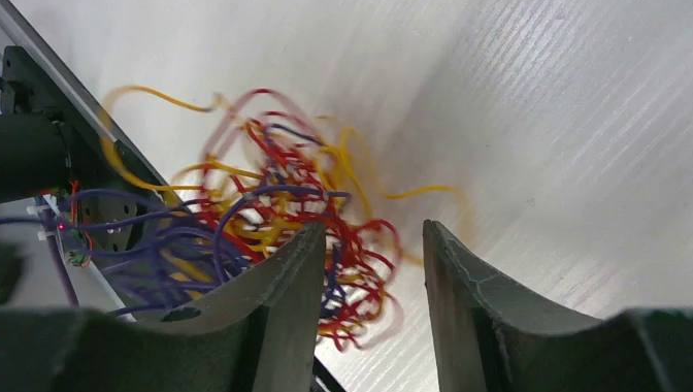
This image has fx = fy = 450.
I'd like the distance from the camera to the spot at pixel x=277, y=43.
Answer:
Around 22.0 centimeters.
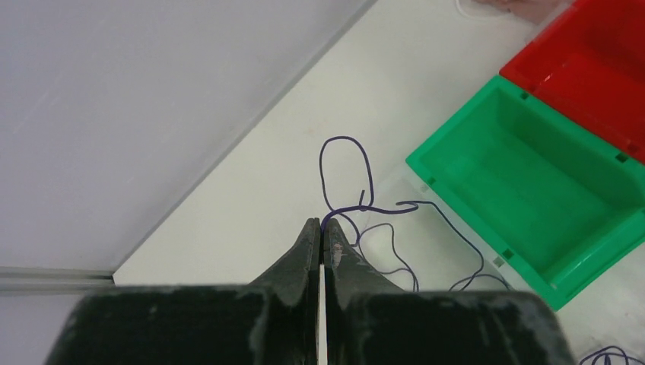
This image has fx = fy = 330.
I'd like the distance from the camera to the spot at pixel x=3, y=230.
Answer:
Around 43.6 centimeters.
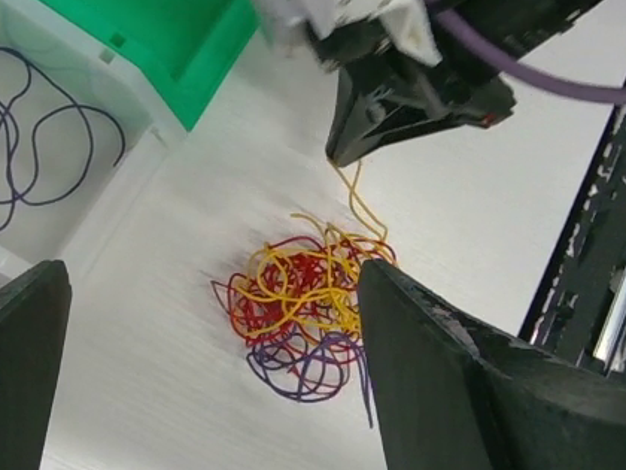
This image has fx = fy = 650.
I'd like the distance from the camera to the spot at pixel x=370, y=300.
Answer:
Around 13.9 centimeters.
